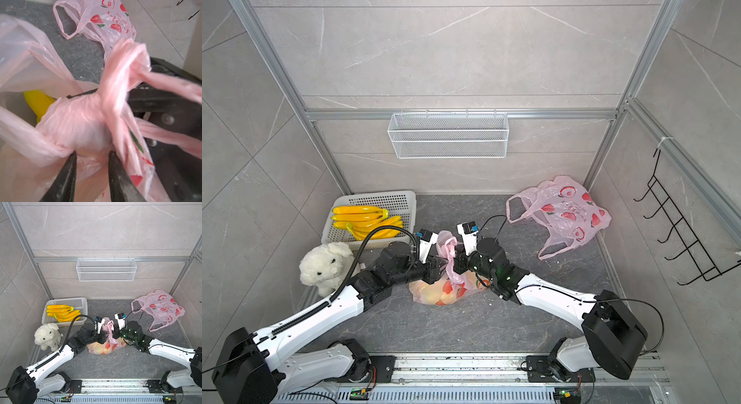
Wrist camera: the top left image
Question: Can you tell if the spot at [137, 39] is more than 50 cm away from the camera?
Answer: Yes.

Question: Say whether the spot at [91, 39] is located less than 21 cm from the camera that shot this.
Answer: No.

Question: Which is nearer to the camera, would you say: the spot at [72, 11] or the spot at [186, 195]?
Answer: The spot at [186, 195].

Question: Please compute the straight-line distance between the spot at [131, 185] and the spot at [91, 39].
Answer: Around 54.1 cm.

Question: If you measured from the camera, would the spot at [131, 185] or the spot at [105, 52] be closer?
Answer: The spot at [131, 185].

